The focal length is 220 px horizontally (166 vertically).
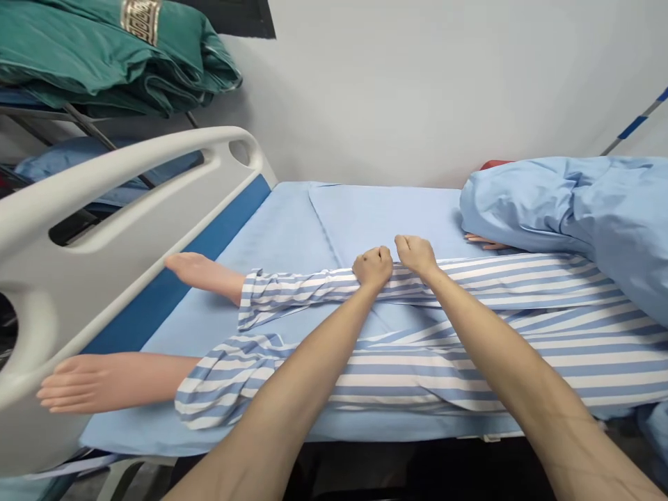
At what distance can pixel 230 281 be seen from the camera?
0.448 m

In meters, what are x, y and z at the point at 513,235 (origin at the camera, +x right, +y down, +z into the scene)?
(0.441, -0.049, 0.442)

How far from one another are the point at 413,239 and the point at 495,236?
32.4 cm

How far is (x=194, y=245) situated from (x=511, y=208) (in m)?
0.719

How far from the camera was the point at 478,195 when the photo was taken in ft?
1.583

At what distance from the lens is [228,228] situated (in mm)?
671

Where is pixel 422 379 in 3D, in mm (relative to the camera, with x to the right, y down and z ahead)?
(120, 232, 272)

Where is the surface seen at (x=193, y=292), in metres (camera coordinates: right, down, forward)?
(-0.285, 0.120, 0.562)

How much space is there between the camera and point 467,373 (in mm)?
265

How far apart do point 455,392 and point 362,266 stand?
278 millimetres

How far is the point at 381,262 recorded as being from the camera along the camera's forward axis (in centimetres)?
38.4

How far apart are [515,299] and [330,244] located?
0.477 metres

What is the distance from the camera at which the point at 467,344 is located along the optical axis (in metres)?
0.230

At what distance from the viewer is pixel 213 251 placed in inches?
24.56

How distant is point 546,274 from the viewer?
35.6 centimetres

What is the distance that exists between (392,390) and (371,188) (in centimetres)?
80.5

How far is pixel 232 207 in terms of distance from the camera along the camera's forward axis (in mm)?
685

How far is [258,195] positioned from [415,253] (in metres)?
0.651
